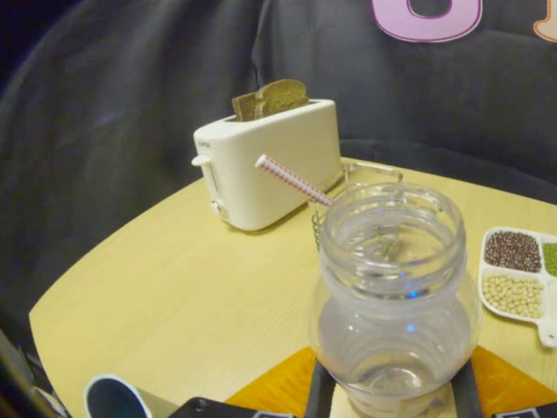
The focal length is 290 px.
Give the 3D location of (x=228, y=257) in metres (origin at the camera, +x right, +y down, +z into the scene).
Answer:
(-0.072, 0.071, 0.388)

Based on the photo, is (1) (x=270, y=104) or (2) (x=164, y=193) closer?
(1) (x=270, y=104)

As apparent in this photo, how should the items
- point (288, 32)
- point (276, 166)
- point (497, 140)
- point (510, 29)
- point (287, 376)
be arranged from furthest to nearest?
point (288, 32)
point (497, 140)
point (510, 29)
point (276, 166)
point (287, 376)

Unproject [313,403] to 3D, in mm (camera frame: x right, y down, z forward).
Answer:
(5, 78, 81)

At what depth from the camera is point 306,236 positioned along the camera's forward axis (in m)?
0.384

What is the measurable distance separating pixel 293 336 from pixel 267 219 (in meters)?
0.212

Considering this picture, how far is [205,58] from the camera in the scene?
0.814 meters

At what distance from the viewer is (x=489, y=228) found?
29.3 centimetres

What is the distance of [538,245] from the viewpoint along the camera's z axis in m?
0.220

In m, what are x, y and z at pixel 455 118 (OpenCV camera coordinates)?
(0.378, -0.252, 0.536)

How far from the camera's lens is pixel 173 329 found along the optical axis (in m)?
0.292

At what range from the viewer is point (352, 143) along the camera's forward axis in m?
0.815

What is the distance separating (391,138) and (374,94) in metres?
0.149

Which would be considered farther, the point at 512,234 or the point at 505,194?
the point at 505,194

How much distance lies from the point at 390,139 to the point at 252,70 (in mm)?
596

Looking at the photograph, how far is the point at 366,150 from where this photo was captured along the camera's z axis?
2.584 ft

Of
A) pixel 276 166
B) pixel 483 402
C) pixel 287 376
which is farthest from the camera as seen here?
pixel 276 166

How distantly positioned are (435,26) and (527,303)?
643 mm

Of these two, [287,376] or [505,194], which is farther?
[505,194]

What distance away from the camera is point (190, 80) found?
0.825 m

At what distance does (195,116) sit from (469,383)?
3.251 ft

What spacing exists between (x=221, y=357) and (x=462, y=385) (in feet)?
0.748

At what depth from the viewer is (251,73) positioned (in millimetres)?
946
